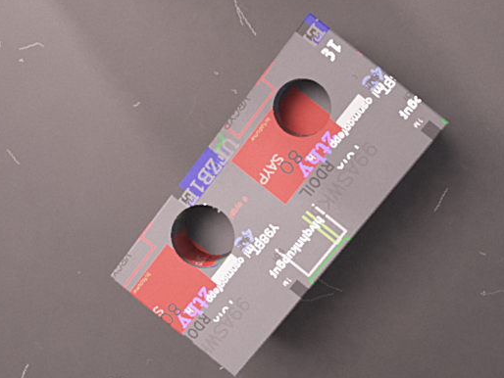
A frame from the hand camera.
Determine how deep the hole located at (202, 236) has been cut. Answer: 2.0 cm
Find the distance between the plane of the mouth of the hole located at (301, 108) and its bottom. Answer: 1.5 cm
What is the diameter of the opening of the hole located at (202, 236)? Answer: 2.0 cm
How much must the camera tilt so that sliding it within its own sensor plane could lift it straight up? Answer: 79°
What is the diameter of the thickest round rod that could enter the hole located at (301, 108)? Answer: 1.7 cm
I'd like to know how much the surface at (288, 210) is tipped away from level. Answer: 0°
